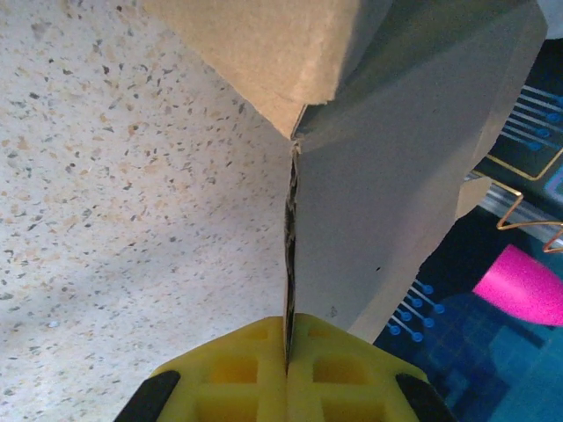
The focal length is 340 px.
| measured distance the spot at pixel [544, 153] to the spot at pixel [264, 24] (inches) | 28 |
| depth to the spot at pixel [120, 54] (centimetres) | 11 |
